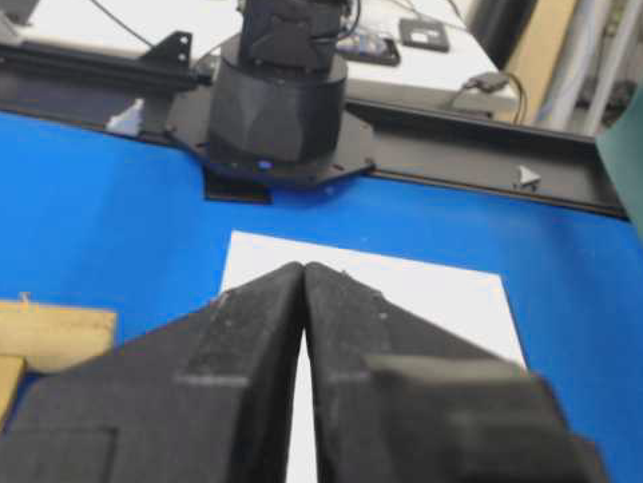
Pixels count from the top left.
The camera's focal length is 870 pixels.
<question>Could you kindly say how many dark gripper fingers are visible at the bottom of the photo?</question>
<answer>Two.</answer>
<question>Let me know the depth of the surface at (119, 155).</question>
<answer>70.4 cm</answer>
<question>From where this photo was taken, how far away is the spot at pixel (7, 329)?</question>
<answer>45.9 cm</answer>
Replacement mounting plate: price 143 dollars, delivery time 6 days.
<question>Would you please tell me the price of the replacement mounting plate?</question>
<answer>143 dollars.</answer>
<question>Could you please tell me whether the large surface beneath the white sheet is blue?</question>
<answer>Yes, it is blue.</answer>
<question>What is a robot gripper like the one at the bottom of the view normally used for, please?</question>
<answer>Grasping and holding objects.</answer>
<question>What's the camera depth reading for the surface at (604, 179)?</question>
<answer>80.1 cm</answer>
